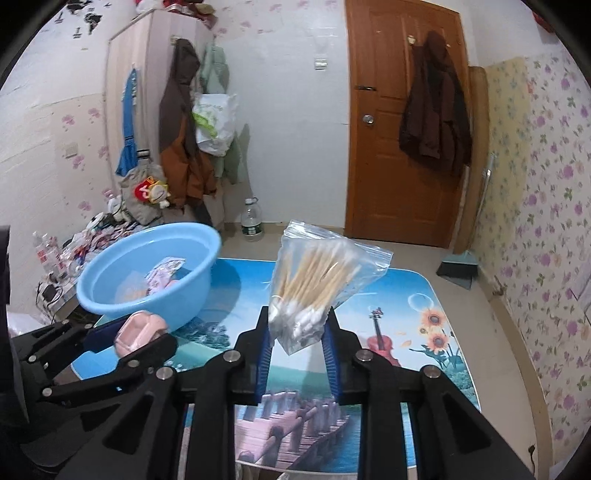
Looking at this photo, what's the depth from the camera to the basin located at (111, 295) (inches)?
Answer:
11.6 inches
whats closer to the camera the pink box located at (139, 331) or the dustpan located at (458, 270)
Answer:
the pink box
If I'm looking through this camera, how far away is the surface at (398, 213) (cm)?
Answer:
157.6 centimeters
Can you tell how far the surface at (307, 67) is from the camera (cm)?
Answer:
117.0 centimeters
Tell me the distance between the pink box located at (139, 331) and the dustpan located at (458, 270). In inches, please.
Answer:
63.4 inches
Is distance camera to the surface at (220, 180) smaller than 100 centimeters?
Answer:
no
